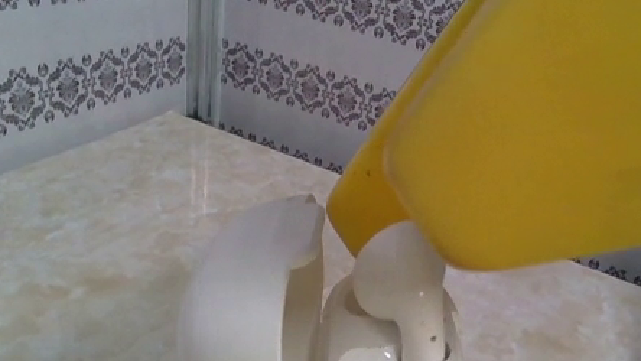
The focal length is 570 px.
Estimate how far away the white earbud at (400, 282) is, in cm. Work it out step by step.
Physical size ≈ 1.9 cm
Endpoints: (372, 237), (445, 352)
Size in the image = √((445 − 372)² + (352 − 237)²) = 136 px
Depth = focal length × physical size / size in the image = 570 × 1.9 / 136 = 8.0 cm
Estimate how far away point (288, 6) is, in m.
0.778
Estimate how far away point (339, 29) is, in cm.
76.2
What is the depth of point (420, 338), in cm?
7.8
